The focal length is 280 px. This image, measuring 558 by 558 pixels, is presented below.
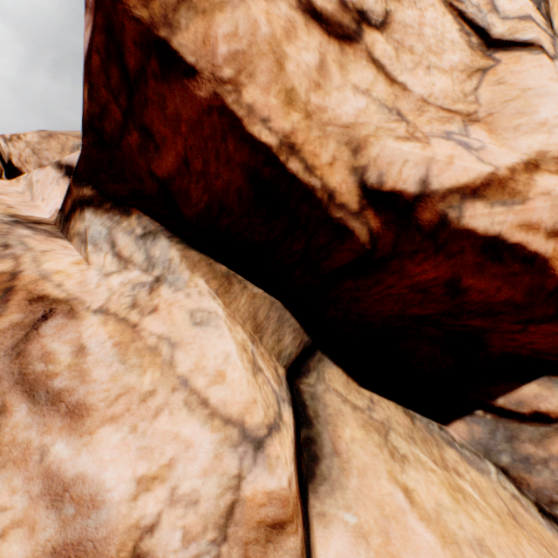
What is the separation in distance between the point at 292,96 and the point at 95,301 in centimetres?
359

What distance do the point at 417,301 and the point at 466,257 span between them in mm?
970

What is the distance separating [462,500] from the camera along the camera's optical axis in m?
3.66

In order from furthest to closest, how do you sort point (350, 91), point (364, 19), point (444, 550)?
point (364, 19) → point (350, 91) → point (444, 550)

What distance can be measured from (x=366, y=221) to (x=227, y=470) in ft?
10.5

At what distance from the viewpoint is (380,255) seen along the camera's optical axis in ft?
12.5

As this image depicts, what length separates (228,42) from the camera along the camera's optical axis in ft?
10.6

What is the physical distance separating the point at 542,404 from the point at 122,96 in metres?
7.56

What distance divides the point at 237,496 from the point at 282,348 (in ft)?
7.17

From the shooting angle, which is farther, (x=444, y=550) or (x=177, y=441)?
(x=444, y=550)

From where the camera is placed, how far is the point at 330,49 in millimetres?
3883

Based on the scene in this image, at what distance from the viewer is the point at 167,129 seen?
3582 millimetres

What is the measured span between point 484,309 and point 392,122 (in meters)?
2.98

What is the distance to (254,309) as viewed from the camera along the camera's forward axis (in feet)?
14.0

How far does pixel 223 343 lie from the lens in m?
3.29

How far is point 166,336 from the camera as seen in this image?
3.25 m

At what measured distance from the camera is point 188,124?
345cm

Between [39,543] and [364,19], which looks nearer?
[39,543]

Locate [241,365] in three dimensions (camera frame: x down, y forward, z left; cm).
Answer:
(99, 320, 43)

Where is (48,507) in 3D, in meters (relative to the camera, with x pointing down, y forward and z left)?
(2.07, 2.53, 2.09)

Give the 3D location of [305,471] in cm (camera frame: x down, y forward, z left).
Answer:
(236, 343, -33)

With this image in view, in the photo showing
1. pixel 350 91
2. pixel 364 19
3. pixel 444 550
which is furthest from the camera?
pixel 364 19

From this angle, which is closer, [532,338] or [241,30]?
[241,30]
